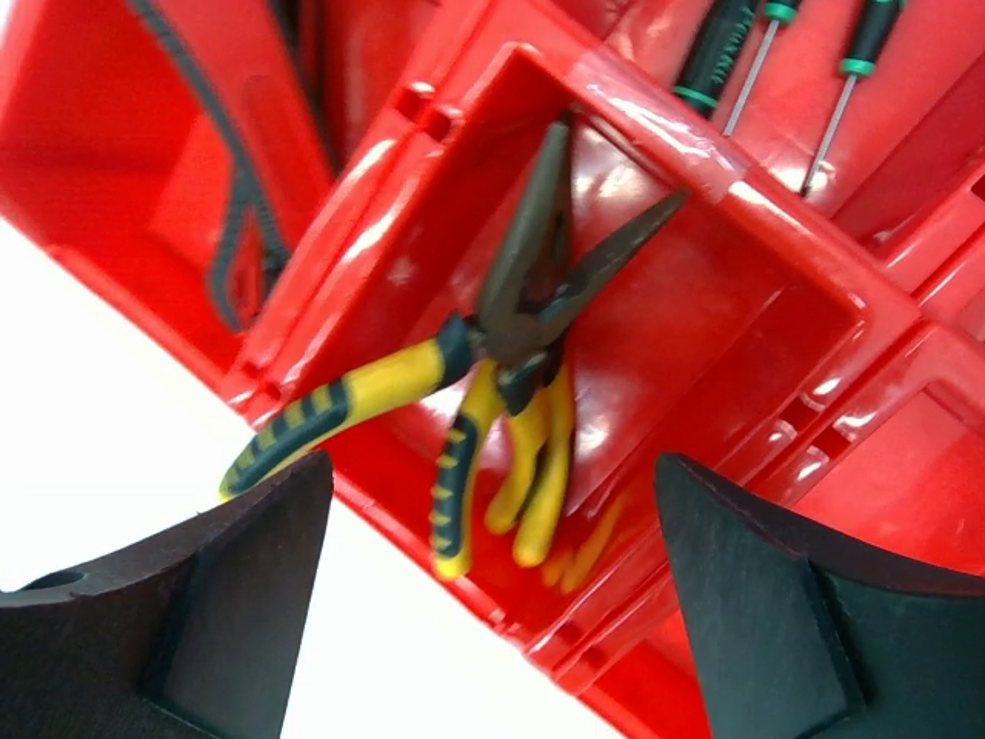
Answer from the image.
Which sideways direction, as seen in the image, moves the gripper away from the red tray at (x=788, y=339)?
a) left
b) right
a
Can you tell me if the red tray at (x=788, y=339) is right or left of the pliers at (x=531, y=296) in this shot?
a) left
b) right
b
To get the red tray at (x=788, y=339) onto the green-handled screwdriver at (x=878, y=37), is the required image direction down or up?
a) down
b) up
b
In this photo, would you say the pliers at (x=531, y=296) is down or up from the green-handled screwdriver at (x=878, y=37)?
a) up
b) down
b
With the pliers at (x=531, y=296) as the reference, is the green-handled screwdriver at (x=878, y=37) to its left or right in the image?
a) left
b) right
b
